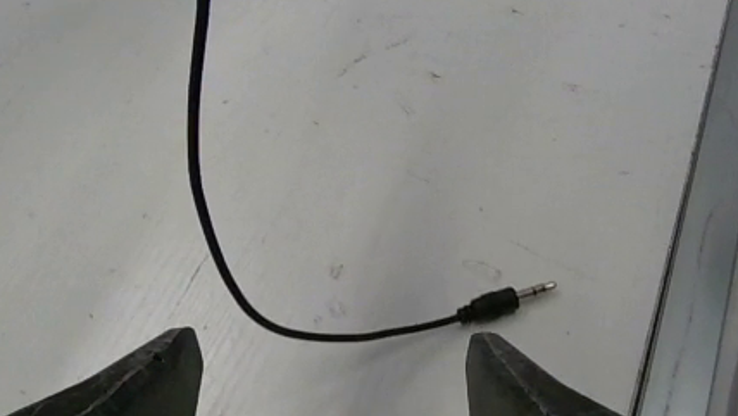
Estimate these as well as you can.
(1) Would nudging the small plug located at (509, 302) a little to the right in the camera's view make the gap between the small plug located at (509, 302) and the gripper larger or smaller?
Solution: Larger
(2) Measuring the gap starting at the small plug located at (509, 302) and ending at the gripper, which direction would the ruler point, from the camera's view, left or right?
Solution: Left
